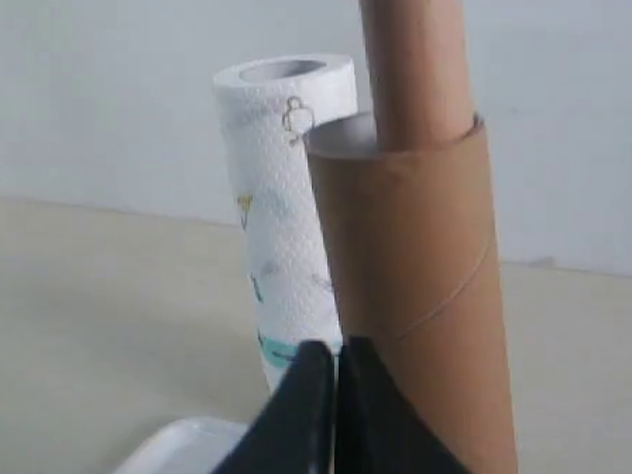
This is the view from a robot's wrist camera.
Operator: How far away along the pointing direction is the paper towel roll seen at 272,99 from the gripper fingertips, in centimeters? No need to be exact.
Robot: 28
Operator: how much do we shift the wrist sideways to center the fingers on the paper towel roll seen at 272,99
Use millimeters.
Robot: left: 34
